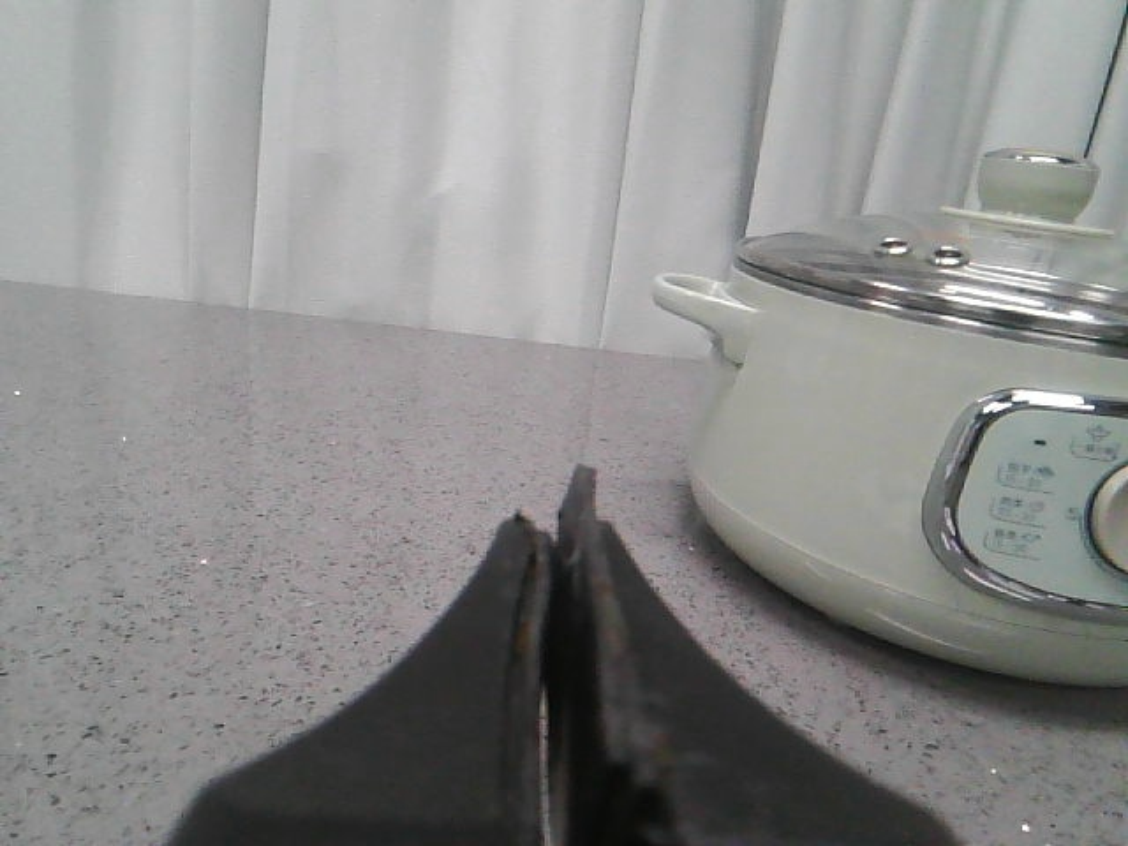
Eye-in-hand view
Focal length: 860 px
Width-wise, the pale knob comes in at 0.027 m.
